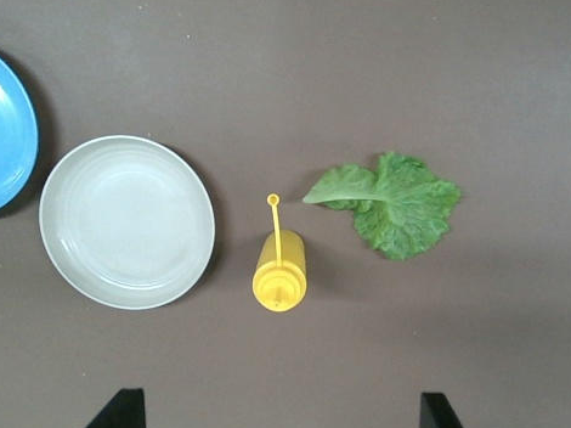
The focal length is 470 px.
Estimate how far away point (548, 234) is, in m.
0.547
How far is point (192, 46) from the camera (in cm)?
50.8
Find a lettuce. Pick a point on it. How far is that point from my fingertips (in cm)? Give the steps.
Where the fingertips would meet: pixel (286, 402), depth ≈ 16.4 cm
Lettuce: pixel (400, 202), depth ≈ 52.3 cm
Forward = object depth - fingertip depth = 52.3 - 16.4 = 35.9 cm
Right of the fingertips ≈ 10.2 cm
Down from the fingertips ≈ -9.2 cm
Distance = sqrt(forward^2 + right^2 + down^2) = sqrt(35.9^2 + 10.2^2 + (-9.2)^2) = 38.4 cm
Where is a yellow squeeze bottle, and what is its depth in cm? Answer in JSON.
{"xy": [281, 271], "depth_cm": 40.7}
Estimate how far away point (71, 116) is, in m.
0.524
